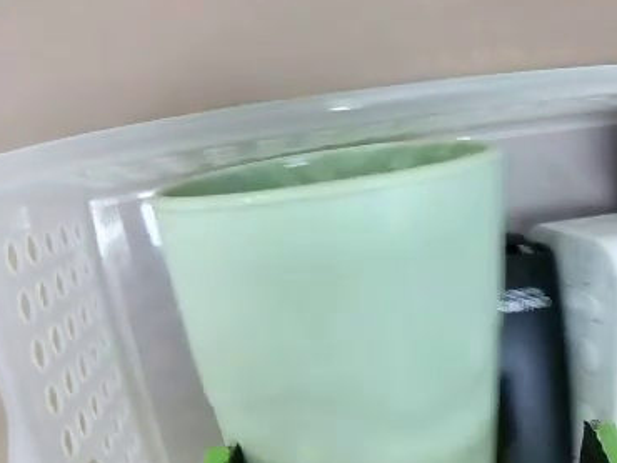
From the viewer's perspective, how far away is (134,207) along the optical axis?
0.638ft

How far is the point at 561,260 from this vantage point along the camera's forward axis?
0.572 ft

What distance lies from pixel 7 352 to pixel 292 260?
0.236 feet

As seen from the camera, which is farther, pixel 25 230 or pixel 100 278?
pixel 100 278

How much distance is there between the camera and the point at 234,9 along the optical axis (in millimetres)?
191

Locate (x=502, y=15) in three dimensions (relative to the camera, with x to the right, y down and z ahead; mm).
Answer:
(68, -79, 201)

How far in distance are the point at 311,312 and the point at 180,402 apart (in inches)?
4.51

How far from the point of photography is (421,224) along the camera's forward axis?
0.352 feet

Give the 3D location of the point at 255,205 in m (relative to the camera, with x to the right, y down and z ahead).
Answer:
(-0.009, -0.004, 0.100)

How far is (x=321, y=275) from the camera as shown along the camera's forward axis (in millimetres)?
106

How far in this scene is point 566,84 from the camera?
13.8cm

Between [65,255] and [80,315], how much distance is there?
0.061ft

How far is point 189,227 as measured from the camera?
0.352 feet

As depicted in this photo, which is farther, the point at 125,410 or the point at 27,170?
the point at 125,410

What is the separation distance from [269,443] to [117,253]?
0.318ft

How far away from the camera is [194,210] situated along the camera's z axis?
104 mm

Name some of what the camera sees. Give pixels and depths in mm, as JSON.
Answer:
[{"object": "close cup", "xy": [339, 393], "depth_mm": 114}]
